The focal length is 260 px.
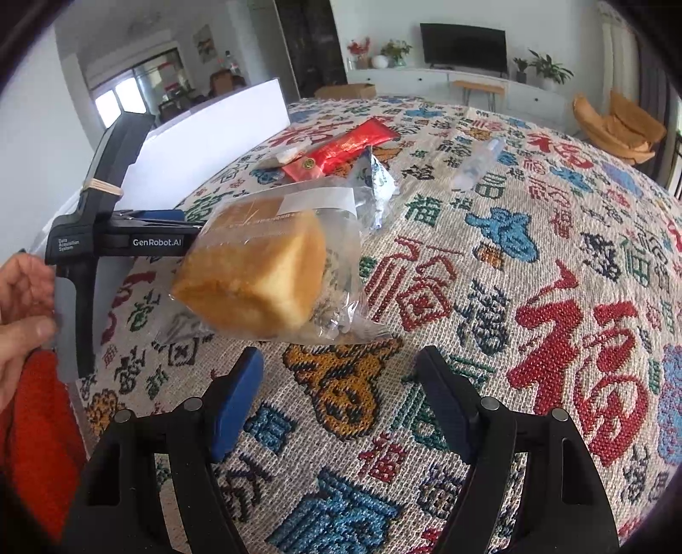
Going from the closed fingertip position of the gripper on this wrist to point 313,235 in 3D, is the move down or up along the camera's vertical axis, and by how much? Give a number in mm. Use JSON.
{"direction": "up", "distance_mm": 58}

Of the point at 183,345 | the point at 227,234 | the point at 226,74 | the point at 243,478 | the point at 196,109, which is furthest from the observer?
the point at 226,74

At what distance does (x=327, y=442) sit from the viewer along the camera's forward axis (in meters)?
0.099

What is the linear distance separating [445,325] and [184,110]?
506.8cm

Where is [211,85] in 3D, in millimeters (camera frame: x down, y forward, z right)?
(-2997, 2817, -1914)

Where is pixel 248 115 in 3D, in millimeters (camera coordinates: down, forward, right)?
(-264, 338, -140)

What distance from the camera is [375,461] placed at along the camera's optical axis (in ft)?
0.299

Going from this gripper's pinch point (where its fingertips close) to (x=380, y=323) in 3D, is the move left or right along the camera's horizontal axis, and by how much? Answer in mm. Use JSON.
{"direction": "right", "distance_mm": 22}

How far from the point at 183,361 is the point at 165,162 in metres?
0.263

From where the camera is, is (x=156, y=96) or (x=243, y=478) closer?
(x=243, y=478)

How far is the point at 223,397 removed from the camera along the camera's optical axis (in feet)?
0.248

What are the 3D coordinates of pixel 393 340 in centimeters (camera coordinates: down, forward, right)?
(2.9, 12.8, 2.8)

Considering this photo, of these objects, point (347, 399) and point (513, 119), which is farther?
point (513, 119)

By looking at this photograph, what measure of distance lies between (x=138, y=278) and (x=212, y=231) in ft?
0.509

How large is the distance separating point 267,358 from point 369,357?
0.054m

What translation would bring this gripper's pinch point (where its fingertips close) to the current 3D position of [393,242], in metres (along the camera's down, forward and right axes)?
(-0.063, 0.044, 0.036)

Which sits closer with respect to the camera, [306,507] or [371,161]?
[306,507]

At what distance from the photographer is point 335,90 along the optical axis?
2317 mm

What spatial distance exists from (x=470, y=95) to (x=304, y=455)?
282.2cm

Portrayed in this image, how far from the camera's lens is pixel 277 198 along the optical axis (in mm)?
138

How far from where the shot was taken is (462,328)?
124 mm

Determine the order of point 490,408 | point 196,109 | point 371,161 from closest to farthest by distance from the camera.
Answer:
1. point 490,408
2. point 371,161
3. point 196,109

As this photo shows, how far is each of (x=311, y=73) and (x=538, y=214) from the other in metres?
3.556

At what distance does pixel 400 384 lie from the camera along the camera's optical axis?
112 mm

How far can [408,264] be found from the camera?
159mm

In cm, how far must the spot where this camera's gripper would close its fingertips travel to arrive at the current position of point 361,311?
2.7

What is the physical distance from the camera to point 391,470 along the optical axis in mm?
87
